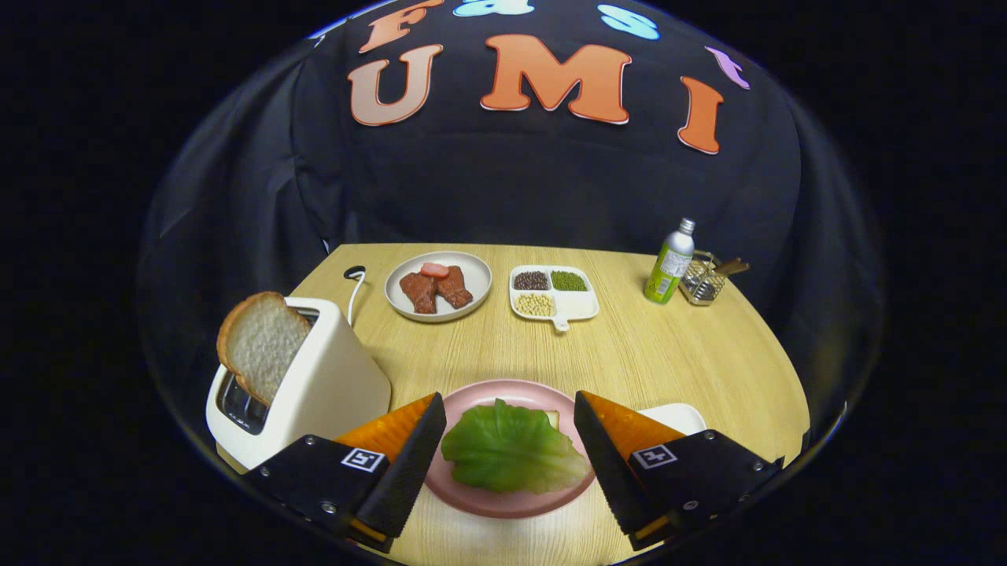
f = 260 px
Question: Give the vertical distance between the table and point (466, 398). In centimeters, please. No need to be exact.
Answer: 3cm.

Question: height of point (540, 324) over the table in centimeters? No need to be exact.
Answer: 0cm.

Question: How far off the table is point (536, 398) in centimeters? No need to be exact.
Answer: 2cm.

